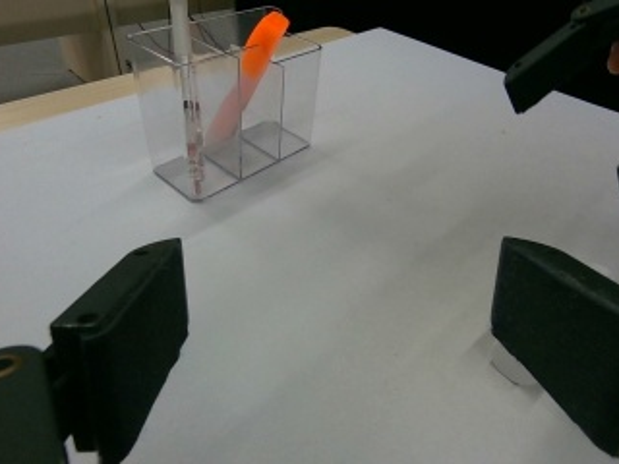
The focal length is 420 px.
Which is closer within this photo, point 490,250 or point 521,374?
point 521,374

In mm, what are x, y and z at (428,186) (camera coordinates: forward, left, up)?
(343, -97, 37)

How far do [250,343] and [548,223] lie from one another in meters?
0.245

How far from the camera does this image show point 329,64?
52.1 cm

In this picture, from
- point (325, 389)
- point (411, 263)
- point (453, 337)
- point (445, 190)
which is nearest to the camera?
point (325, 389)

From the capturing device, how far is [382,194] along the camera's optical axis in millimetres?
330

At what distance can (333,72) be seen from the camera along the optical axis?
19.73 inches

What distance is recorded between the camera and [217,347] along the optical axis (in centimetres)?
21.7

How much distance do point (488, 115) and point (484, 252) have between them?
22.8cm

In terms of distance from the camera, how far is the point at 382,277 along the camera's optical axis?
264 mm

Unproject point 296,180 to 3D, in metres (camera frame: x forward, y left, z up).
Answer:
(0.333, 0.010, 0.041)

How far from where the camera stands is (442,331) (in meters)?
0.237

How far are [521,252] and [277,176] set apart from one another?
260 millimetres

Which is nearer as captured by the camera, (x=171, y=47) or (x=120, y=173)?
(x=171, y=47)

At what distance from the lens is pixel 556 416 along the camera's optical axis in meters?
0.205

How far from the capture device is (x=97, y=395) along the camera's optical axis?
0.211 ft

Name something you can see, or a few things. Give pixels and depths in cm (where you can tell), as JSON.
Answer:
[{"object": "slim clear pen", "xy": [190, 107]}, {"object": "orange marker", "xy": [248, 66], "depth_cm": 26.8}]

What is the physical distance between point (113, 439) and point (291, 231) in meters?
0.225
